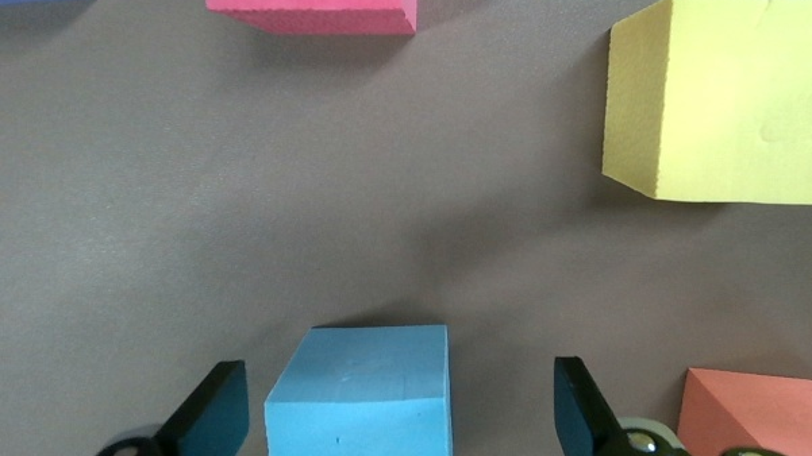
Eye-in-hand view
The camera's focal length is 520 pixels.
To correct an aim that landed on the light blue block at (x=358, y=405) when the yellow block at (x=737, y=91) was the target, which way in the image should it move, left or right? Right.
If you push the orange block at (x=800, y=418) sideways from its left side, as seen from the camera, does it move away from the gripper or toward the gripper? Away from the gripper.
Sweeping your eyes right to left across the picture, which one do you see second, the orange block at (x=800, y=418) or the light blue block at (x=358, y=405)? The light blue block.
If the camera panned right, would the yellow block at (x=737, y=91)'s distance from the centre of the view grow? No.
